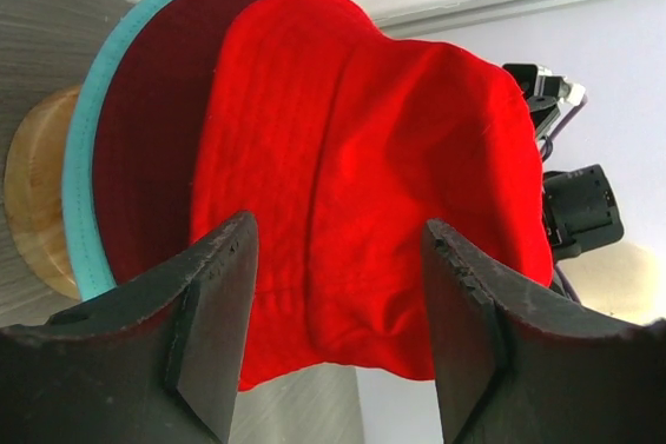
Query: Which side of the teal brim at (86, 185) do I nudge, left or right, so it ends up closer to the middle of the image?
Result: left
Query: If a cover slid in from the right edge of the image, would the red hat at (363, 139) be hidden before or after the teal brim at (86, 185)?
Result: before
